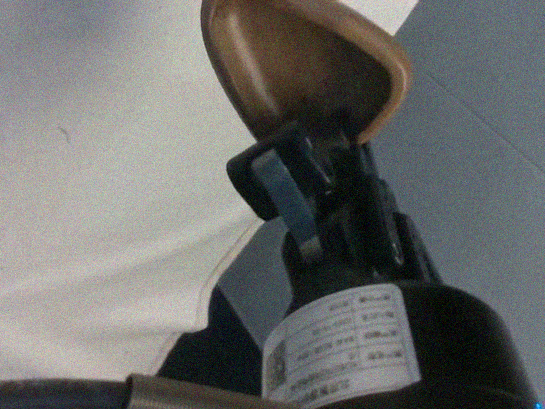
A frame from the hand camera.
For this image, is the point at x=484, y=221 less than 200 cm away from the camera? Yes.
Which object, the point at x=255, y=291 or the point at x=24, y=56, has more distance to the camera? The point at x=255, y=291.
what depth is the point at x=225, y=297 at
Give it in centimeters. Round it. 157 cm.
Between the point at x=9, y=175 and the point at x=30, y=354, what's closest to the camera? The point at x=9, y=175.
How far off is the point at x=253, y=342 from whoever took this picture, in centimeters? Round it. 151 cm.
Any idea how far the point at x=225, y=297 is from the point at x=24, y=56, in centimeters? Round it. 133 cm.
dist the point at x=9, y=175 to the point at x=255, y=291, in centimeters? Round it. 117 cm.
